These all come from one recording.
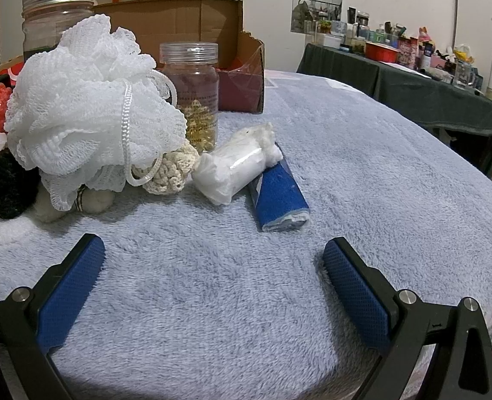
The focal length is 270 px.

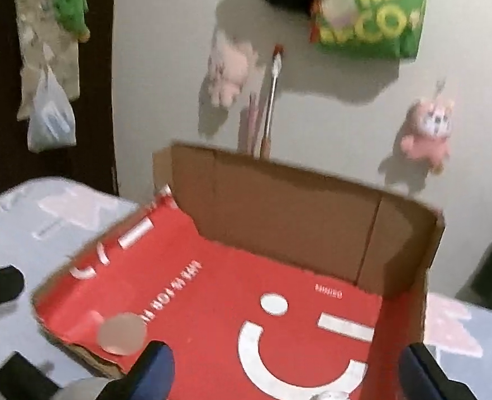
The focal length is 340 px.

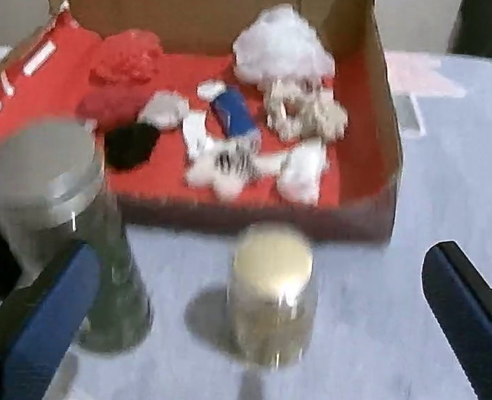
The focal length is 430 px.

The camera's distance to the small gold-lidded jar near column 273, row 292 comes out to 0.180 meters.
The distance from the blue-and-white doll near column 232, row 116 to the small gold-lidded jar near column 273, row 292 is 0.218 meters.
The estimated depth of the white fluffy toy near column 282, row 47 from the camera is 0.378 meters.
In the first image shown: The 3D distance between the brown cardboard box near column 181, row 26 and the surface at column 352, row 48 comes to 1.013 meters.
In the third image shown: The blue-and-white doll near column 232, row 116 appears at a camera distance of 0.367 meters.
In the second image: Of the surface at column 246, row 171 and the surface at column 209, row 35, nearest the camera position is the surface at column 246, row 171.
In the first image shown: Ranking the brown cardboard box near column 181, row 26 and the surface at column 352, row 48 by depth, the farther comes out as the surface at column 352, row 48.
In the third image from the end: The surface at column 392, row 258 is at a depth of 0.117 meters.
